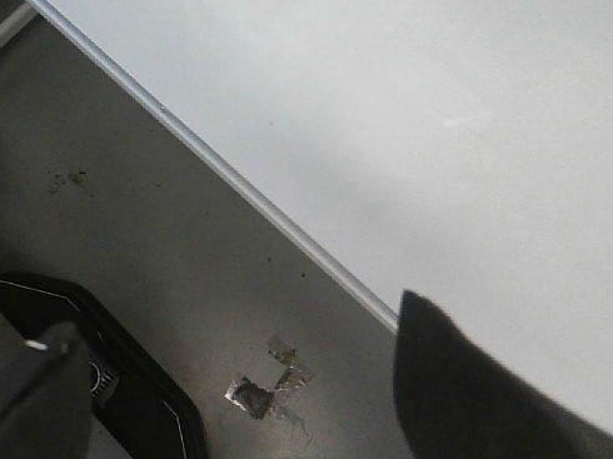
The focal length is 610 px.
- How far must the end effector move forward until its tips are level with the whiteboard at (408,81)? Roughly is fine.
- 0.24 meters.
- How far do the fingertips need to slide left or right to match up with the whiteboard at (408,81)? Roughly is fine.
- Right 0.09 meters.
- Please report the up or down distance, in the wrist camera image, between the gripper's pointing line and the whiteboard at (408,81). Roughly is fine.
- Up 0.01 meters.
